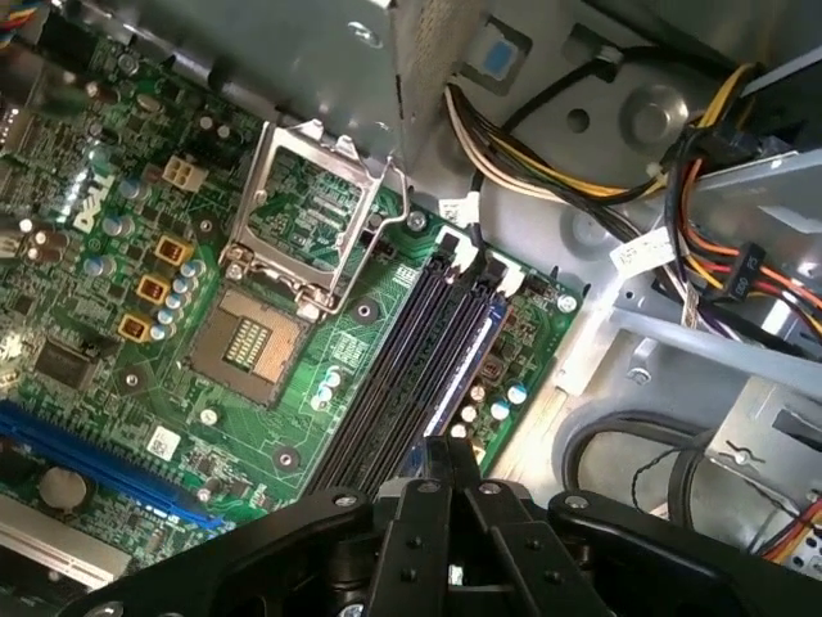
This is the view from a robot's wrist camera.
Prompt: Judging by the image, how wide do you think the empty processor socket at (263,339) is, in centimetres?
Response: Somewhere near 4.0 centimetres.

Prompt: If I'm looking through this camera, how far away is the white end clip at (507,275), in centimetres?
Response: About 19.6 centimetres.

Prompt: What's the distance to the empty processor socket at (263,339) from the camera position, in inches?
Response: Close to 8.5 inches.

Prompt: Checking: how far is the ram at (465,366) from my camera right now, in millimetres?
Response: It's 204 millimetres away.

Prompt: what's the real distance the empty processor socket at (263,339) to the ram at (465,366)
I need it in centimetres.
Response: 8.6 centimetres

